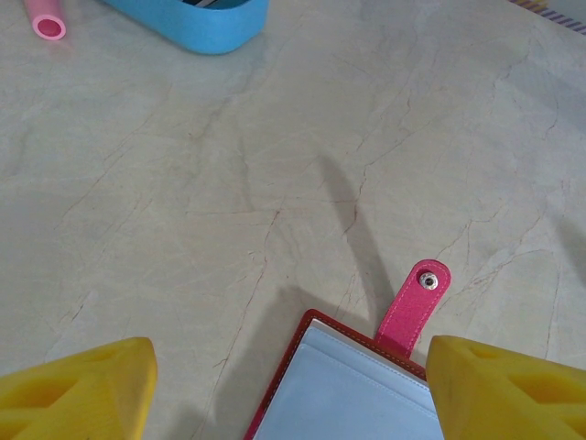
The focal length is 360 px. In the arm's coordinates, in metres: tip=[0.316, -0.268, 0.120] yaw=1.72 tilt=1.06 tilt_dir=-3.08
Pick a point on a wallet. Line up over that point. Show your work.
Wallet: pixel (344, 384)
Spot straight below the gripper: (256, 408)
Gap right in the picture ≈ 0.043 m
Gap up in the picture ≈ 0.011 m
Picture right, in the arm's axes = (cos(yaw), sin(yaw)) = (cos(1.72), sin(1.72)) = (-0.149, 0.989)
Picture up, in the arm's axes = (-sin(yaw), cos(yaw)) = (-0.989, -0.149)
Move = gap right × picture right + gap up × picture up = 0.043 × (-0.149, 0.989) + 0.011 × (-0.989, -0.149) = (-0.017, 0.041) m
Goal = tip + move = (0.316, -0.268) + (-0.017, 0.041) = (0.299, -0.227) m
Distance to move = √((-0.017)² + 0.041²) = 0.044 m
Lined up before moving (within 0.02 m)? 0.044 ≥ 0.02, so no
